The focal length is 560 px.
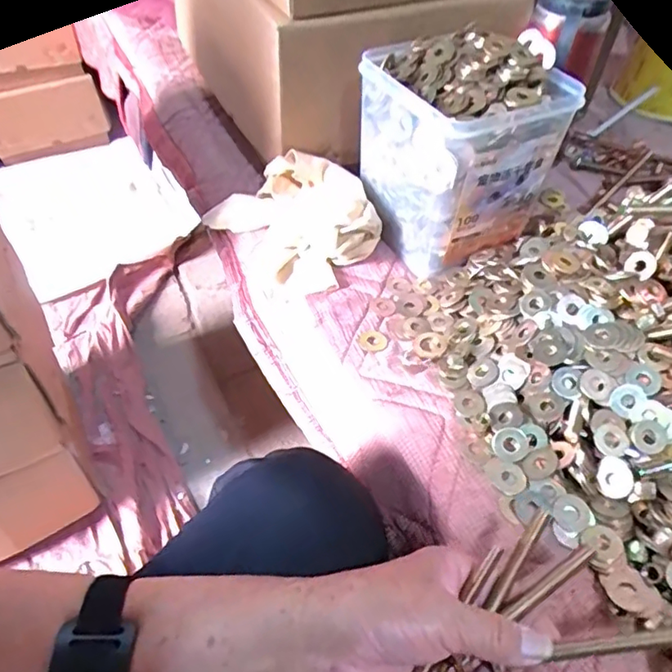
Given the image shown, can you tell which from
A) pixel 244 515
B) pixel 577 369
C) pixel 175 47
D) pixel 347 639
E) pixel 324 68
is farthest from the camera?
pixel 175 47

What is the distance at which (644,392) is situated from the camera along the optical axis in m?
0.413

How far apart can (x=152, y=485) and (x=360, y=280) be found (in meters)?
0.520

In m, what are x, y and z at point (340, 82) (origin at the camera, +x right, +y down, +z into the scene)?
(0.004, -0.246, 0.541)

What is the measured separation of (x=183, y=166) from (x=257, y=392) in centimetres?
40.5

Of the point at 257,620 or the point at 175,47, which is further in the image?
the point at 175,47

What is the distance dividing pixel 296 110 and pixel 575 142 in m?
0.367

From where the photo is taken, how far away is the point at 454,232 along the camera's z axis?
0.505 m

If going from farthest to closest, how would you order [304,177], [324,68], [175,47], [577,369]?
1. [175,47]
2. [304,177]
3. [324,68]
4. [577,369]

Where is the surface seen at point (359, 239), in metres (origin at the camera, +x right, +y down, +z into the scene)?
(0.022, -0.089, 0.520)

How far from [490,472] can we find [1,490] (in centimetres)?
62.4

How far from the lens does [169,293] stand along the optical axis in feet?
3.603

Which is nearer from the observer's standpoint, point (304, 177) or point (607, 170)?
point (304, 177)

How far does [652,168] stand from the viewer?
661mm

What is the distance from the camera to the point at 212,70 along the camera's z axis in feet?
2.162

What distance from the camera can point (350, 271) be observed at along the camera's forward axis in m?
0.536

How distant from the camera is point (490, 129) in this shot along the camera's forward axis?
1.462 feet

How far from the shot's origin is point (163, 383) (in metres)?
1.003

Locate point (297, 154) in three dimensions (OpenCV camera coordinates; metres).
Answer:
(-0.038, -0.182, 0.562)

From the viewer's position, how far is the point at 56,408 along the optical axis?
67.7 cm

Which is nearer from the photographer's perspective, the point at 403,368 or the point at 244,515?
the point at 244,515

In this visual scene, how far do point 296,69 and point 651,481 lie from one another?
43.4 centimetres

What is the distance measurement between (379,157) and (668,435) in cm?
33.5
